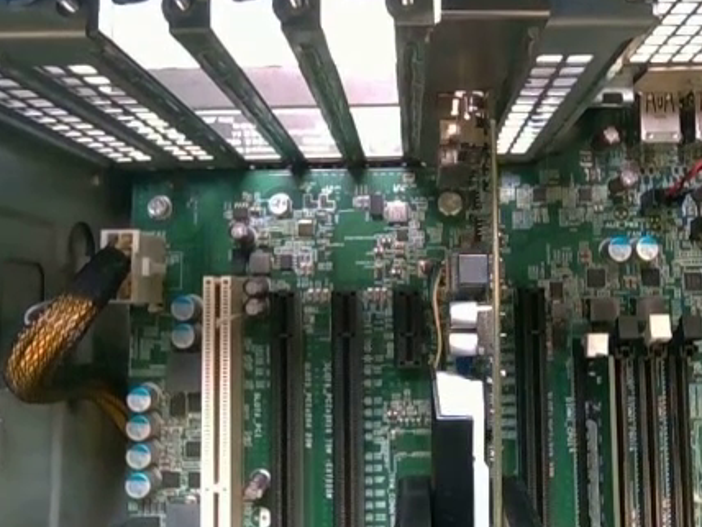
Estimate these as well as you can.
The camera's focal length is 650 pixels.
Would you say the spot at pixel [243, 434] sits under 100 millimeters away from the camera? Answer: no
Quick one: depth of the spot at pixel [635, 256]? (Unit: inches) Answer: Seen from the camera, the spot at pixel [635, 256] lies at a depth of 8.3 inches.
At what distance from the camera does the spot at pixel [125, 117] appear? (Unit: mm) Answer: Seen from the camera, the spot at pixel [125, 117] lies at a depth of 171 millimeters.
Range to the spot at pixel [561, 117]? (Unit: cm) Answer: From the viewpoint of this photo, the spot at pixel [561, 117] is 16.9 centimeters away.
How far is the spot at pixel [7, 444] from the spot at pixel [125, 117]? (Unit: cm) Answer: The direct distance between the spot at pixel [7, 444] and the spot at pixel [125, 117] works out to 9.0 centimeters.
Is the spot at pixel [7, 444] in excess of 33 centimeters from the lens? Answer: no
